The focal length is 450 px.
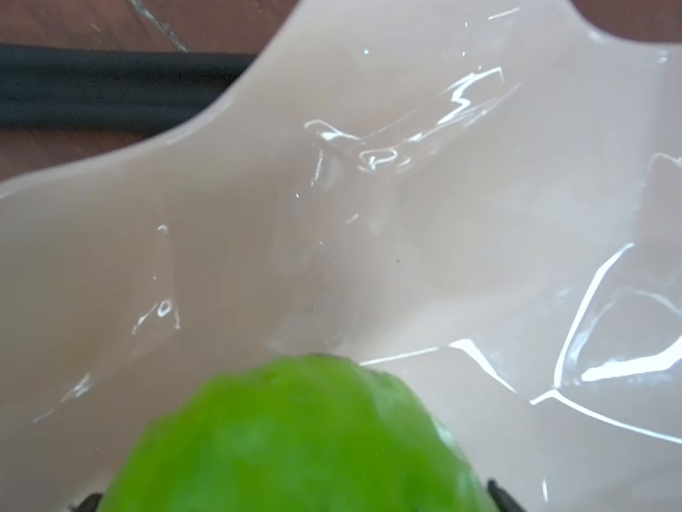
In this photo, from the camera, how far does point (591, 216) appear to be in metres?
0.138

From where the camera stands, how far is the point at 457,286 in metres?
0.140

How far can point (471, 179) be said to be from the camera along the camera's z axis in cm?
13.0

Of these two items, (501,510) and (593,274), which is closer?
(501,510)

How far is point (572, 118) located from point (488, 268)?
4.4cm

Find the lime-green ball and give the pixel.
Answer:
(299, 448)

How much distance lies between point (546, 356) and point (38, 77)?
165 millimetres

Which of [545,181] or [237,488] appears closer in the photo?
[237,488]

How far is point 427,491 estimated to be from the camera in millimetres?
68

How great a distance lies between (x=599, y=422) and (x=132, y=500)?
140mm

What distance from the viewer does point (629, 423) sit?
149 millimetres

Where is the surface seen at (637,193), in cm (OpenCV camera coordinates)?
(8.4, -1.7, 13.9)

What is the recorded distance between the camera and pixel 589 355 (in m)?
0.147

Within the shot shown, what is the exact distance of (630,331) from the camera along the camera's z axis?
0.480ft

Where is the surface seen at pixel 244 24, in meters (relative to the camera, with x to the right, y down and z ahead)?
(-0.031, -0.067, 0.138)

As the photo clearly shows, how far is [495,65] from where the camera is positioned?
0.386ft

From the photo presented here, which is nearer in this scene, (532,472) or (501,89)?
(501,89)

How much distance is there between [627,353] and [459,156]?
78 mm
